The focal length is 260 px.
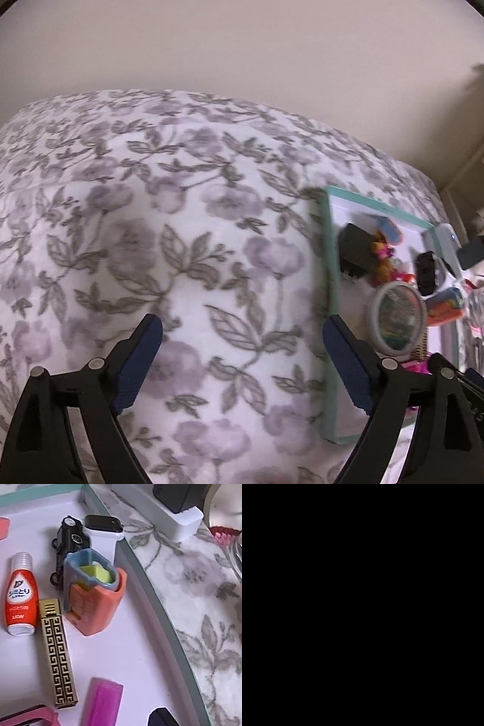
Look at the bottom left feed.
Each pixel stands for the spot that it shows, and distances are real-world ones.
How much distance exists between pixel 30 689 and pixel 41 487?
0.690 ft

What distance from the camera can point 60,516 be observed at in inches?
10.54

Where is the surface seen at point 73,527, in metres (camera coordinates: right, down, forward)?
(-0.040, -0.070, 0.220)

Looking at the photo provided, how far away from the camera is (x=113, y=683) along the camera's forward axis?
0.179 metres

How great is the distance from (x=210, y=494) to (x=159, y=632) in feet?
0.708

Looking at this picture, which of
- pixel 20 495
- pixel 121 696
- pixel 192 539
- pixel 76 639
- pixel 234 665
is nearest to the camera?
pixel 121 696

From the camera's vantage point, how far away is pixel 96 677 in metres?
0.188

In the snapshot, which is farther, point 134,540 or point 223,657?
point 134,540

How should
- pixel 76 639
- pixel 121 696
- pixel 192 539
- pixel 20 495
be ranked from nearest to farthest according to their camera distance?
pixel 121 696, pixel 76 639, pixel 20 495, pixel 192 539

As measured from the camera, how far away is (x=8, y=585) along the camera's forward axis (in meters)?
0.193

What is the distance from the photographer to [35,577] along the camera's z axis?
0.221m

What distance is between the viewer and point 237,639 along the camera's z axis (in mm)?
236

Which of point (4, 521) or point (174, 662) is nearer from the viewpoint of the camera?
point (174, 662)

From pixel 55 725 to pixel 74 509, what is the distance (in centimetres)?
23.0

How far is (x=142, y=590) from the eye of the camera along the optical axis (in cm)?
21.9

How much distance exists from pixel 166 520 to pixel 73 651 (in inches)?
6.96

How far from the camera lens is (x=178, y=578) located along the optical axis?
25.6 cm

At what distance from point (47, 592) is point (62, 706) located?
0.100 metres

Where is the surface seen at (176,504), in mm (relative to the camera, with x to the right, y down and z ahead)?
(64, -107, 255)

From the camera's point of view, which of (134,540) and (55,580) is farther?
(134,540)

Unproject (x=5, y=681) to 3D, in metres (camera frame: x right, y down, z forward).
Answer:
(-0.086, 0.057, 0.171)

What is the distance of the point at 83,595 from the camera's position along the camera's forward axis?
0.526ft

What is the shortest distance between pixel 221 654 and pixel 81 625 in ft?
0.432
